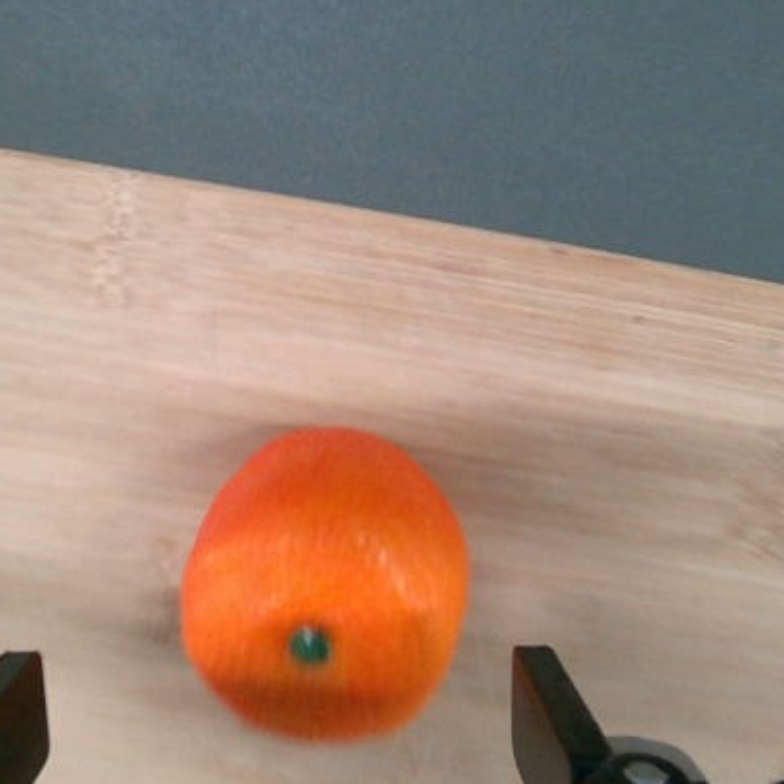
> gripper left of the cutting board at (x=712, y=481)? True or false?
True
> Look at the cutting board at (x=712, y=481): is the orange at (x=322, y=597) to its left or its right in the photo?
Left
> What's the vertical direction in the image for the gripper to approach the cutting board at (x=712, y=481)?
Up
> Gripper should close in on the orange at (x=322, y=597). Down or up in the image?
Up
